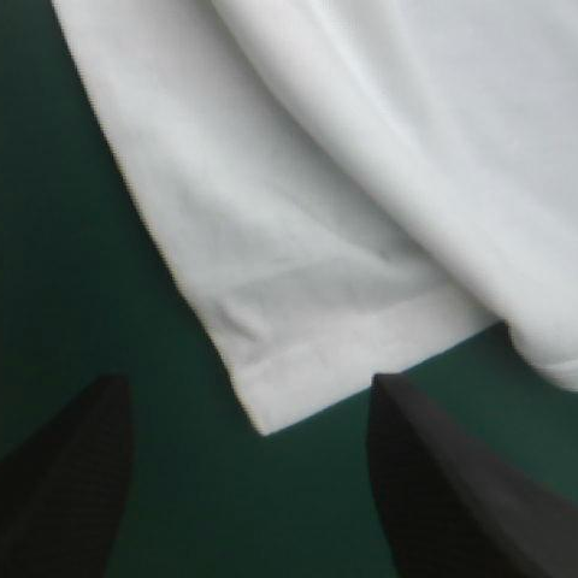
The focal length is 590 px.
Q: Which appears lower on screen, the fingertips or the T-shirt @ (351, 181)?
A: The fingertips
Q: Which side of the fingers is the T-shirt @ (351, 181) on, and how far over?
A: Right 3.0 centimeters
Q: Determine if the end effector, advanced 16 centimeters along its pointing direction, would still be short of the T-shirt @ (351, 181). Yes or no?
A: No
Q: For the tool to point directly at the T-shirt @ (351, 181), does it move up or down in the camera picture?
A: Up
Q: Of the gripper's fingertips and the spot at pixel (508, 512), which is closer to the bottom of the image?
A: The spot at pixel (508, 512)
